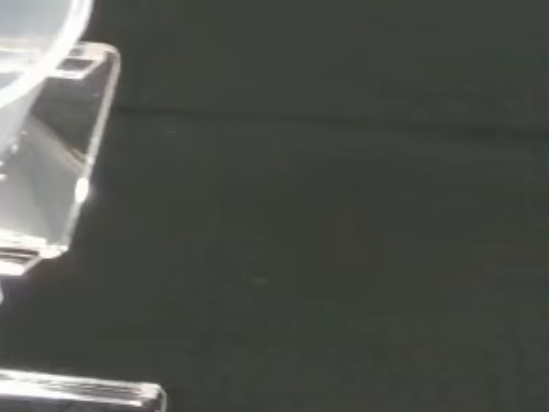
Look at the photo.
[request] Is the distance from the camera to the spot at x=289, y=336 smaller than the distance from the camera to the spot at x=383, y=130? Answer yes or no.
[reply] yes
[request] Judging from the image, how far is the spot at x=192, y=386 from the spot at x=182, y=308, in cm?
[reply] around 4 cm
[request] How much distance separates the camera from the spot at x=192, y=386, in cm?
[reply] around 46 cm
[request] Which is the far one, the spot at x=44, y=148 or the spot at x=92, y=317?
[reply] the spot at x=92, y=317
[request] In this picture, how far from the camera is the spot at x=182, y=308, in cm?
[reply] around 49 cm
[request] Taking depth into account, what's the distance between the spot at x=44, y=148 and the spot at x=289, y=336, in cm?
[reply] around 21 cm
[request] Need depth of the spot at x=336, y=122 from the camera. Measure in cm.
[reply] around 57 cm
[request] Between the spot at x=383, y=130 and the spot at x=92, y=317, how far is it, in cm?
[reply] around 18 cm
